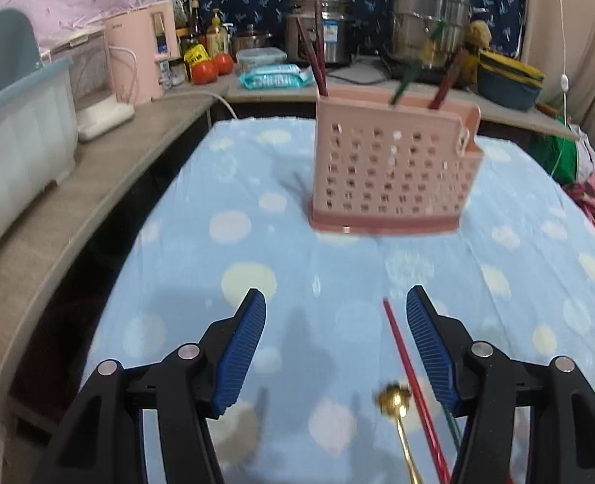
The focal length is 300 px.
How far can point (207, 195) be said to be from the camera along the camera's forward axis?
380mm

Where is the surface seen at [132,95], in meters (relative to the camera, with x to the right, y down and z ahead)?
(-0.403, -0.327, 0.563)

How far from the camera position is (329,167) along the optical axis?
0.928 feet

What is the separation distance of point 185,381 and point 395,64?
978mm

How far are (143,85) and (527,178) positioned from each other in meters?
0.857

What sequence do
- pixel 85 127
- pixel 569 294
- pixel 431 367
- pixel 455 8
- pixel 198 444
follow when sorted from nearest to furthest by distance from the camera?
1. pixel 198 444
2. pixel 431 367
3. pixel 569 294
4. pixel 85 127
5. pixel 455 8

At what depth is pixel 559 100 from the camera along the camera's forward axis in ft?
2.803

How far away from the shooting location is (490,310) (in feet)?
0.801

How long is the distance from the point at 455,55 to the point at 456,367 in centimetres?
100.4

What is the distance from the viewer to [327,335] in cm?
24.3

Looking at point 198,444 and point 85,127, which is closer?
point 198,444

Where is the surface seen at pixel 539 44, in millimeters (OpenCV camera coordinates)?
(963, -788, 699)

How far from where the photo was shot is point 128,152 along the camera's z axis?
0.408 meters

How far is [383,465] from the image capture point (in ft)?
0.529

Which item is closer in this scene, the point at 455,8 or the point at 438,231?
the point at 438,231

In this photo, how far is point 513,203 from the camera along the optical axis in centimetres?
36.6

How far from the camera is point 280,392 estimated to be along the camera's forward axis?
0.683ft

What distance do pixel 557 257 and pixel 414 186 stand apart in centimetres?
23.4

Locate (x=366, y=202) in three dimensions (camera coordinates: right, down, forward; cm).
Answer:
(7.1, -4.1, 30.2)

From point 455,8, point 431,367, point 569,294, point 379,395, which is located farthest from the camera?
point 455,8

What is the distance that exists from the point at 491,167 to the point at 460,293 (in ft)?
1.054

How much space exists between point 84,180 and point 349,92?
386mm

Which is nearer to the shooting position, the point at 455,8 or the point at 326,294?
the point at 326,294
